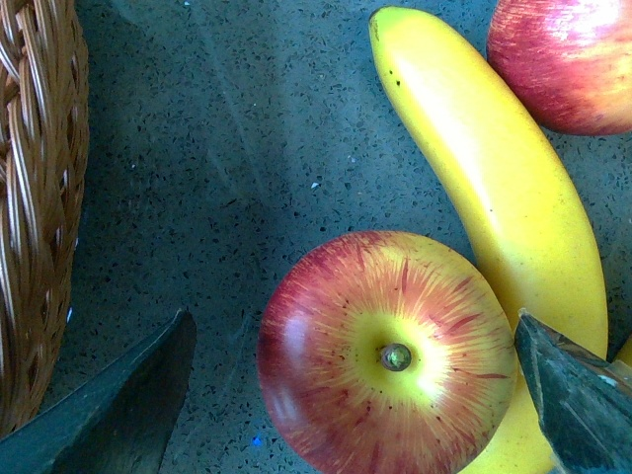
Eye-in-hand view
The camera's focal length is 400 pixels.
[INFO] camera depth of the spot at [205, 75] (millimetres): 181
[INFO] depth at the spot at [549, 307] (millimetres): 128
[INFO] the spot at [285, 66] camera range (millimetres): 183
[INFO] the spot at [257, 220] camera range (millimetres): 169
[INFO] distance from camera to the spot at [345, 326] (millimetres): 97
